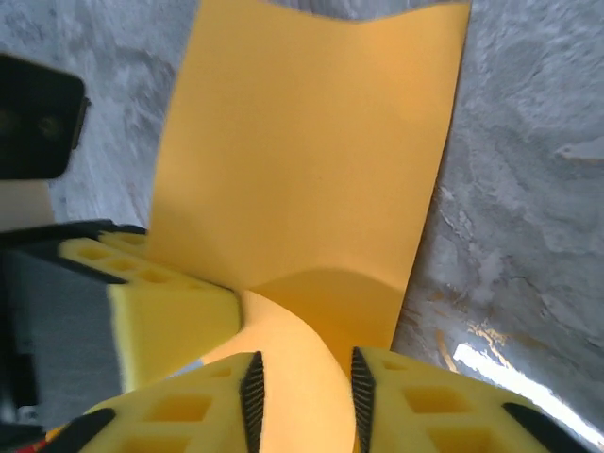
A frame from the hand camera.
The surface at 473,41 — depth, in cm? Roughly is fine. Approximately 10 cm.
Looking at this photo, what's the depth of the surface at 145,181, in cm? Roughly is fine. Maybe 30 cm.
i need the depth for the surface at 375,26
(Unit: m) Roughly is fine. Estimated at 0.12 m.
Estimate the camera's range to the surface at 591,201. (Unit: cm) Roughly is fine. 8 cm.
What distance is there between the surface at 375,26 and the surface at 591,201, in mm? It comes to 81 mm.
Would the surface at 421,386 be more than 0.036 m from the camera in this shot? yes
